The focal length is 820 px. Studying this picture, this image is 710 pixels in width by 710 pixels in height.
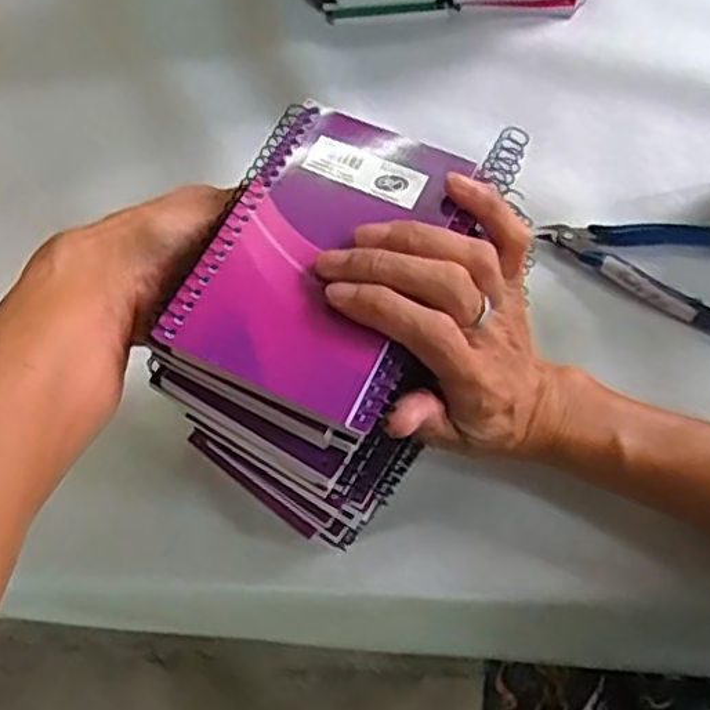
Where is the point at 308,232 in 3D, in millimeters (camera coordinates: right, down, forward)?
(-19, -49, 327)

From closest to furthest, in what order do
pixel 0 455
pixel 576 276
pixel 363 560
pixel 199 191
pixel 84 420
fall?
pixel 0 455 < pixel 84 420 < pixel 199 191 < pixel 363 560 < pixel 576 276

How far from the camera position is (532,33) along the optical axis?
1.867 ft

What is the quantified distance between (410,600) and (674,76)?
1.252ft

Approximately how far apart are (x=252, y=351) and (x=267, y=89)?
0.30 m

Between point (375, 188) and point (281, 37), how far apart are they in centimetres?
28.0

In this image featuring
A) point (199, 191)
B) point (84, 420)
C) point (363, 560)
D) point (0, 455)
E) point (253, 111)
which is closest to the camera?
point (0, 455)

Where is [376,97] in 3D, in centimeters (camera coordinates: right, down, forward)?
(1.4, -17.2, 54.4)

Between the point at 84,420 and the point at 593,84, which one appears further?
the point at 593,84

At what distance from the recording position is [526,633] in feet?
1.40

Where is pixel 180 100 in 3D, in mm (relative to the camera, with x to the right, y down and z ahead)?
(-116, -170, 541)

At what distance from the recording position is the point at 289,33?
0.57 meters

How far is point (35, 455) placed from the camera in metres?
0.27

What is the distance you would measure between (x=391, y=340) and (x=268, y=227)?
2.75 inches

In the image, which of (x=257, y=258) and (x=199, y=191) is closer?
(x=257, y=258)

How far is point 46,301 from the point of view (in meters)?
0.30

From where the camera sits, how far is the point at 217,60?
1.789 feet

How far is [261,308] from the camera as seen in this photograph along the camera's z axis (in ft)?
1.02

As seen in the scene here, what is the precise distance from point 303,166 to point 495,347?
0.358ft

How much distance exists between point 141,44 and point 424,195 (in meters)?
0.31

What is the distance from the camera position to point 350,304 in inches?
11.84

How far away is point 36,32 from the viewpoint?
1.885ft

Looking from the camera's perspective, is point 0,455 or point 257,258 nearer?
point 0,455
